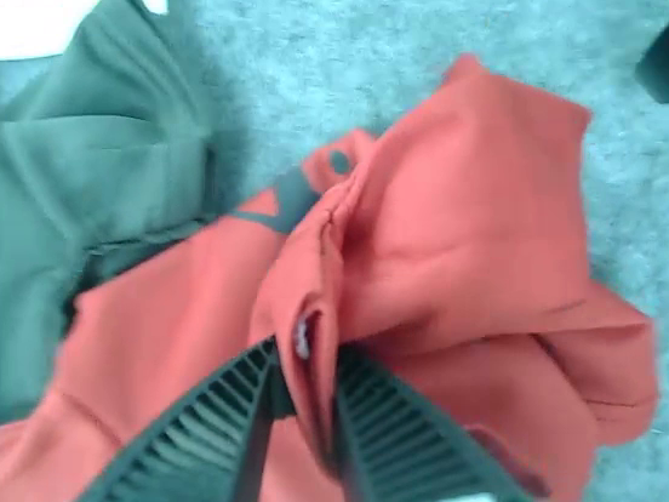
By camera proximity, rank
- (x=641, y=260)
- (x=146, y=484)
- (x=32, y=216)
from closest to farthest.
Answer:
(x=146, y=484), (x=32, y=216), (x=641, y=260)

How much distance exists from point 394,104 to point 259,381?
0.434ft

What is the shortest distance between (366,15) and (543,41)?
0.068 m

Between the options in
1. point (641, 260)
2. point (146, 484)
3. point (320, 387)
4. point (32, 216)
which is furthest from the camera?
point (641, 260)

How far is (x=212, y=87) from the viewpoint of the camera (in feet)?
0.690

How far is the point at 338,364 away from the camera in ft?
0.396

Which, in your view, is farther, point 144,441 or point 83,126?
point 83,126

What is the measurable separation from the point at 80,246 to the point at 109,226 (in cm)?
1.1

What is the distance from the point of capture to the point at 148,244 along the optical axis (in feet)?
0.586

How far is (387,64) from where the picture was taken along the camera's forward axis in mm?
210

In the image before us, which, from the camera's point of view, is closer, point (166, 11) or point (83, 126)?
point (83, 126)

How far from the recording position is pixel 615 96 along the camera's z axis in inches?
8.11

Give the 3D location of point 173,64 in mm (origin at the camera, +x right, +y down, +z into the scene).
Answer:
(-56, -65, 192)

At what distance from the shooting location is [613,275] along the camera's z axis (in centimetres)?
19.7

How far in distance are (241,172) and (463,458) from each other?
144 millimetres

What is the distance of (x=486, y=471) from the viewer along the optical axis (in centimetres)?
8.3

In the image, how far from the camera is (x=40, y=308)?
0.519 feet

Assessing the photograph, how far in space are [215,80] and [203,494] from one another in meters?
0.167

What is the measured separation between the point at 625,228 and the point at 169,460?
17.8cm

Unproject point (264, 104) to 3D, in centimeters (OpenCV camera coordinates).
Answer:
(-2.6, -5.5, 20.9)

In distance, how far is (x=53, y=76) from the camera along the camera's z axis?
193 mm

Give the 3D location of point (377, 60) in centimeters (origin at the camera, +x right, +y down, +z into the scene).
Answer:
(1.6, -7.3, 21.1)
